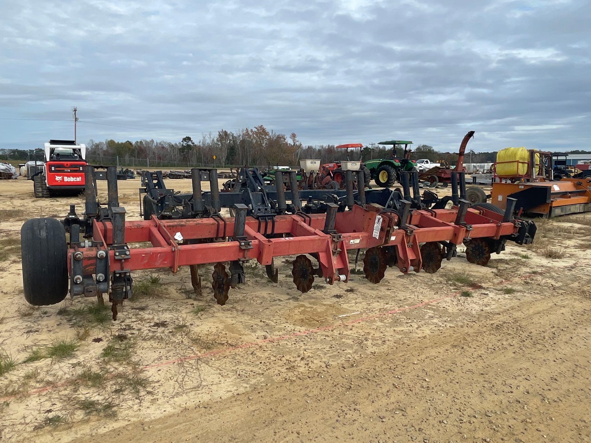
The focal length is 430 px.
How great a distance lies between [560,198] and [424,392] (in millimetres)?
11376

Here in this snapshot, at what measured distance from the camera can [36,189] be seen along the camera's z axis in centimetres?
1644

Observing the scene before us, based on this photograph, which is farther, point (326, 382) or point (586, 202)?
point (586, 202)

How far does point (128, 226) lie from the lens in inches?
185

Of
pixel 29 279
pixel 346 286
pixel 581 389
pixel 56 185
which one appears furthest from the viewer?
pixel 56 185

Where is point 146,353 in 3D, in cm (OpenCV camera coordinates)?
(-120, 107, 344)

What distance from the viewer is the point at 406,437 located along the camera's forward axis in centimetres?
252

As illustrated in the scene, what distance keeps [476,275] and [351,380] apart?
11.5 ft

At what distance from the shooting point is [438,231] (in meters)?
5.43

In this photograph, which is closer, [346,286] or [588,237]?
[346,286]

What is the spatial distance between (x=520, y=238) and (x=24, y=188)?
71.8 feet

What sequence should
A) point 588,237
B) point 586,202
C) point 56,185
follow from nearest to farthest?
1. point 588,237
2. point 586,202
3. point 56,185

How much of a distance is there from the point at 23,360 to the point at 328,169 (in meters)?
16.3

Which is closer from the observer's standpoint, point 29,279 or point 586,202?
point 29,279

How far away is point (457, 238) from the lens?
5536 millimetres

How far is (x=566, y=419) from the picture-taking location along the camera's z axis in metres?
2.70

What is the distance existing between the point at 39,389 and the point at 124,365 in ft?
1.84

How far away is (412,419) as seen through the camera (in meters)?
2.68

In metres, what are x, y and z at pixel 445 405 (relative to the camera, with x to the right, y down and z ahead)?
(1.00, 1.22, 2.83)

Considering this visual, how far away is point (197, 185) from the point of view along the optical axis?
217 inches

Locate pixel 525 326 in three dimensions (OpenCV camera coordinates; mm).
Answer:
(2219, 1016, 4113)

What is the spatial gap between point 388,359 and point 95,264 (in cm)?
254

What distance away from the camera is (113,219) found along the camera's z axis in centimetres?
390
